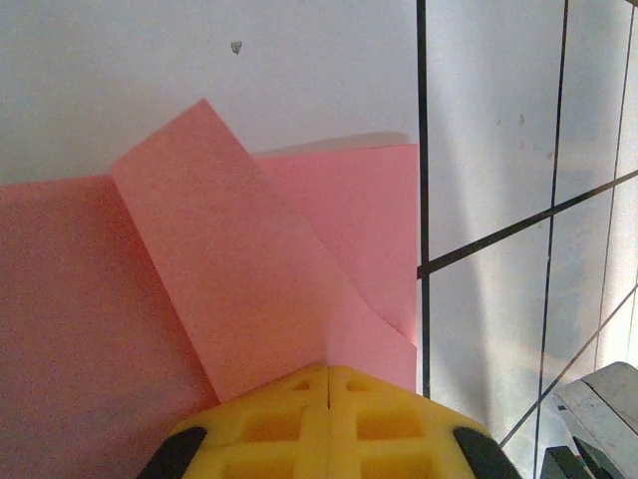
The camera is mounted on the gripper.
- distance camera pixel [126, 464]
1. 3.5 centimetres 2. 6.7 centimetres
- 2
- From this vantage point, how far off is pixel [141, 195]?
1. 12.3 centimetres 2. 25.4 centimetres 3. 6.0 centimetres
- 3
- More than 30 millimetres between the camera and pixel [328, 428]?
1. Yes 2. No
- 1
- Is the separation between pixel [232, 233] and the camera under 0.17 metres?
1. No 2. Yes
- 2
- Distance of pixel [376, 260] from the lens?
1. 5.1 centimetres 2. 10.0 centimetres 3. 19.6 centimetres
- 2
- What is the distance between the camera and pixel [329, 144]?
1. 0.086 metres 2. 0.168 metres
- 1
